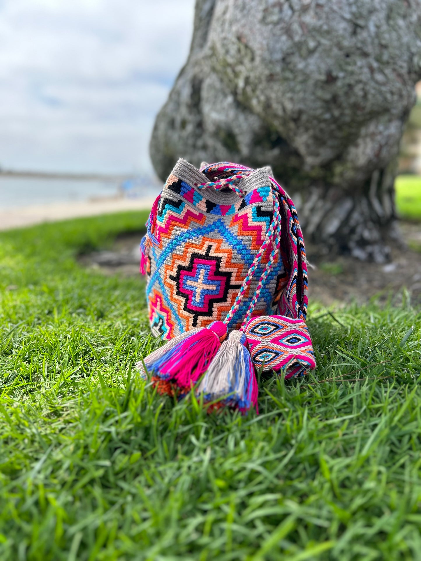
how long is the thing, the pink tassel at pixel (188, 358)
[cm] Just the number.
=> 12.4
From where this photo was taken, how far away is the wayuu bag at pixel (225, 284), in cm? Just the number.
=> 81.8
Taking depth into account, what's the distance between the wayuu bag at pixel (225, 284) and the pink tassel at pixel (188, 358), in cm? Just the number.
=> 15.3
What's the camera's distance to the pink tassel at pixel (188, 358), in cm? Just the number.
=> 71.5
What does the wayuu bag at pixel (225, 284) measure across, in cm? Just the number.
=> 24.8
